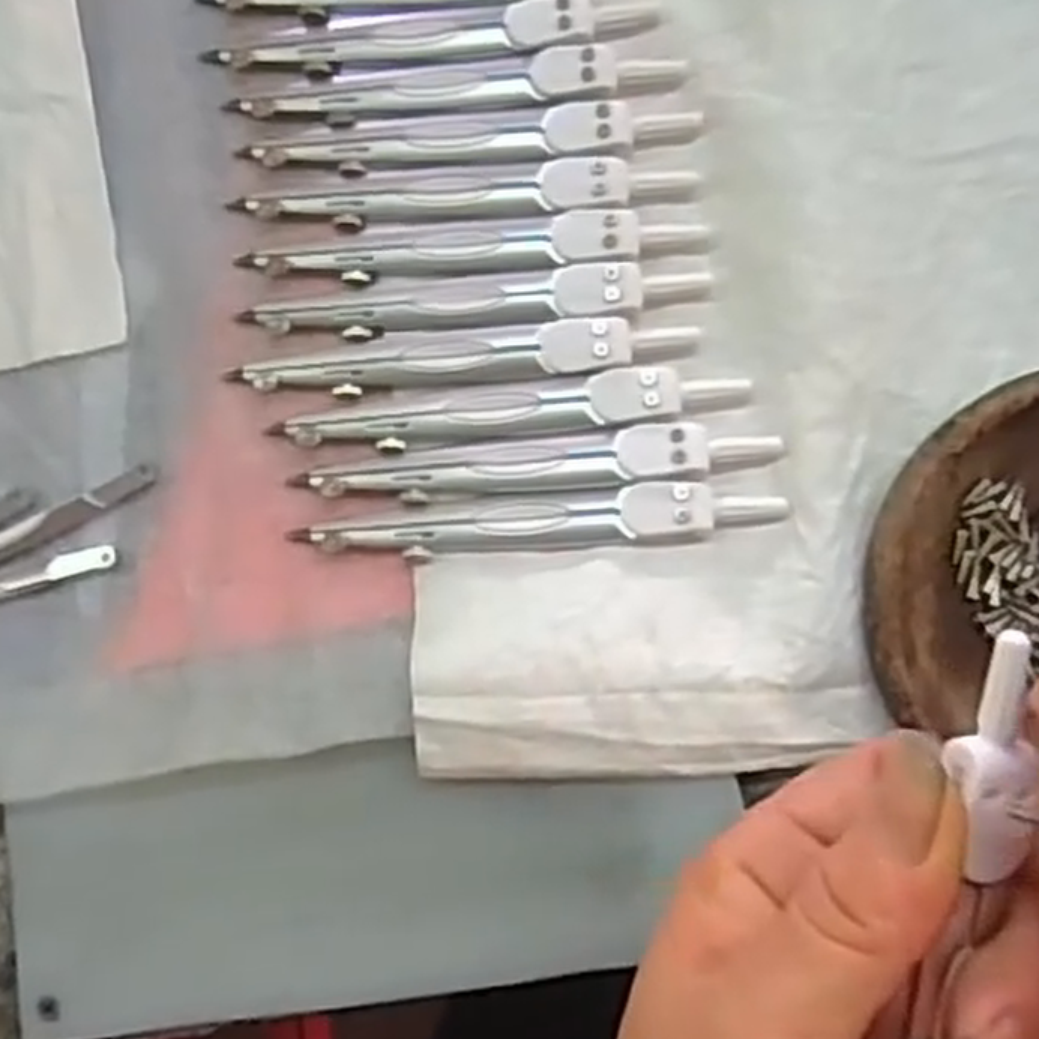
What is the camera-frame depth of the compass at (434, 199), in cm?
33.1
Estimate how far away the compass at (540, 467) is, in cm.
31.8
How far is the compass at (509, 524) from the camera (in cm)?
31.5
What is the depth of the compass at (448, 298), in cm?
32.7
